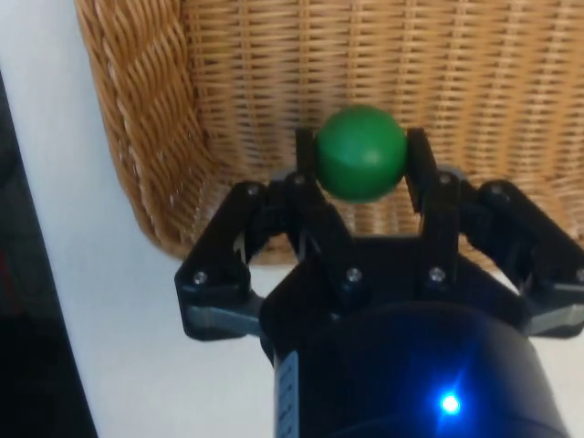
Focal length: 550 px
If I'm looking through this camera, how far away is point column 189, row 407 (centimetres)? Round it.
49 centimetres
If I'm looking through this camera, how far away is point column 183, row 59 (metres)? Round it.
0.29 metres
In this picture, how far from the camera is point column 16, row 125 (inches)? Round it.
13 inches
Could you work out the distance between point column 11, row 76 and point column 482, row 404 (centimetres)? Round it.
31 centimetres
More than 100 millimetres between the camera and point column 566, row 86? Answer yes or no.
yes
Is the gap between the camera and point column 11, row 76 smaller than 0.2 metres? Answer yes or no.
no
